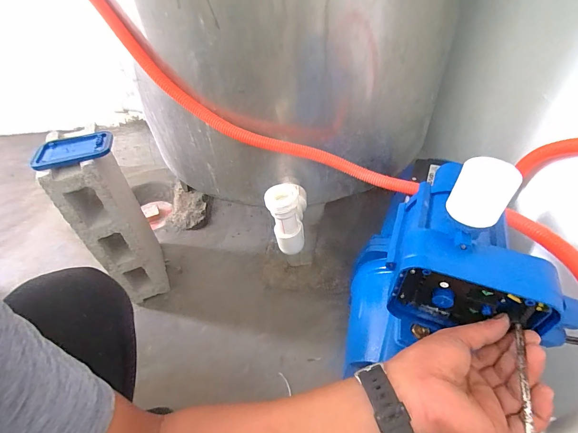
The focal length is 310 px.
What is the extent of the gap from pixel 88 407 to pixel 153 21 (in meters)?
0.530

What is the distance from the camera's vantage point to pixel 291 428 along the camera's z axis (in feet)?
0.855

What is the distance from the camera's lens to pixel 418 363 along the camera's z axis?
0.857 ft

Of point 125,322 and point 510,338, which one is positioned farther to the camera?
point 125,322

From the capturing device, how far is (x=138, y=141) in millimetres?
1563

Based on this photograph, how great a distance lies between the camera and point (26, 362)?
0.771 feet

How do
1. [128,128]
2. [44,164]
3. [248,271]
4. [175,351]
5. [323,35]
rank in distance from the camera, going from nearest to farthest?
[323,35] → [44,164] → [175,351] → [248,271] → [128,128]

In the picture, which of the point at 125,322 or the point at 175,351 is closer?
the point at 125,322

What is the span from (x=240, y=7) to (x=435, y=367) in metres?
0.518

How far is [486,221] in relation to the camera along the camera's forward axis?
0.892 ft

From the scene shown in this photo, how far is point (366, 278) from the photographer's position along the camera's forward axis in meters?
0.466

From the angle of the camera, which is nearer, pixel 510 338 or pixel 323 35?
pixel 510 338

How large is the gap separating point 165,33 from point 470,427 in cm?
62.3

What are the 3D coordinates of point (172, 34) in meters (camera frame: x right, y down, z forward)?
(-0.186, -0.290, 0.491)

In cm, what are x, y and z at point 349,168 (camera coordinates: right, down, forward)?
(10.5, -8.2, 53.1)

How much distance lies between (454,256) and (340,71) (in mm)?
332

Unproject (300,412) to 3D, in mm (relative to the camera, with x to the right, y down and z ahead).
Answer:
(10, 170, 268)

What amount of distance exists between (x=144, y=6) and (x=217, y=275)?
623mm

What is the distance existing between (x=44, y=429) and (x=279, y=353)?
51.8cm

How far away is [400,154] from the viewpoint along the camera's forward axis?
2.181ft

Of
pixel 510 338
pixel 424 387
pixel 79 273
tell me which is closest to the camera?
pixel 424 387

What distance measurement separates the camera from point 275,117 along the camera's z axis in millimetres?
546

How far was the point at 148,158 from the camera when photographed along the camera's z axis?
4.624ft
